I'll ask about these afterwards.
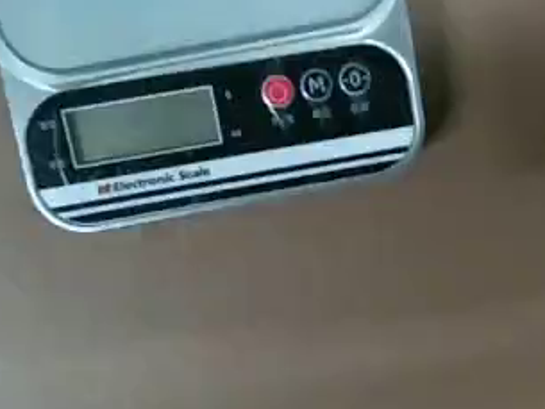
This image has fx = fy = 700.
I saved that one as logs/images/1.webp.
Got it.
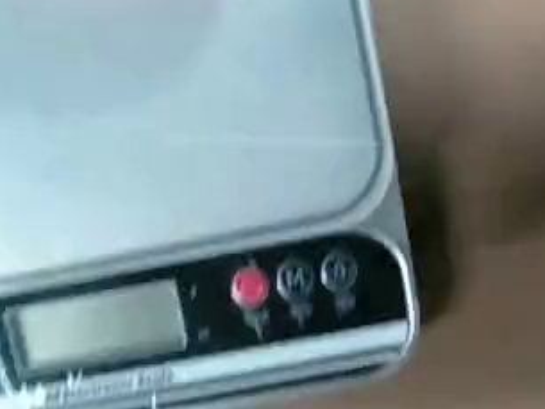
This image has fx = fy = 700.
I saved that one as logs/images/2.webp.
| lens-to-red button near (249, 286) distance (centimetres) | 22.6 |
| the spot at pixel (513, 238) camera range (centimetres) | 24.3 |
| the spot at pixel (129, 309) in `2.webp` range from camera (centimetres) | 22.7 |
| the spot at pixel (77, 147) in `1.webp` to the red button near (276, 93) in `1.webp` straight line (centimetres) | 7.5 |
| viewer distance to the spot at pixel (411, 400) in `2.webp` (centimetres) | 24.7 |
